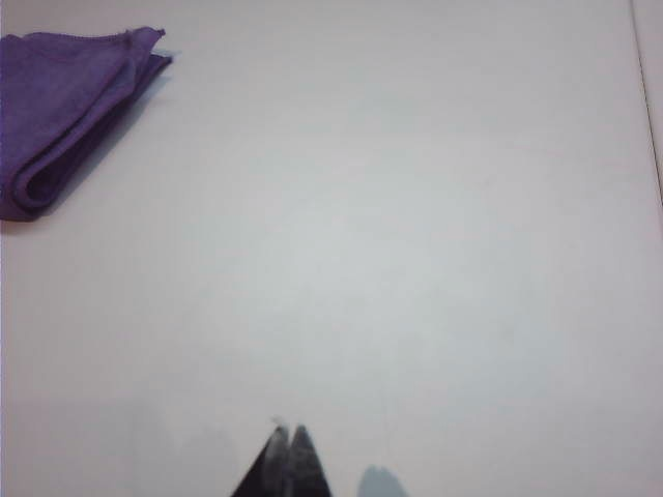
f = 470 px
[INFO] depth at the cloth at (73,104): 27.9 cm
[INFO] depth at the point at (568,145): 20.2 cm
[INFO] depth at the point at (380,239): 19.4 cm
[INFO] depth at the point at (41,391): 18.5 cm
